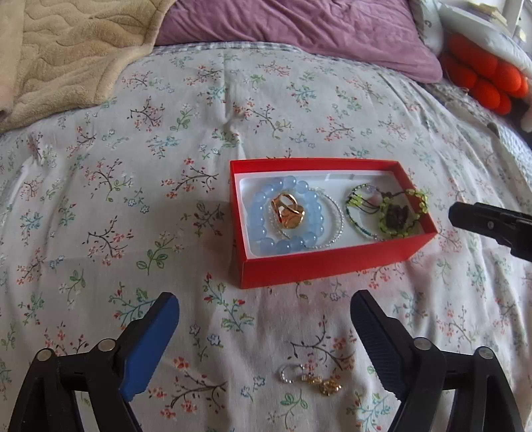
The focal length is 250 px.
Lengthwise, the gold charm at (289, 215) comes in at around 3.0 cm.
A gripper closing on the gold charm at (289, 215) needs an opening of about 2.0 cm.
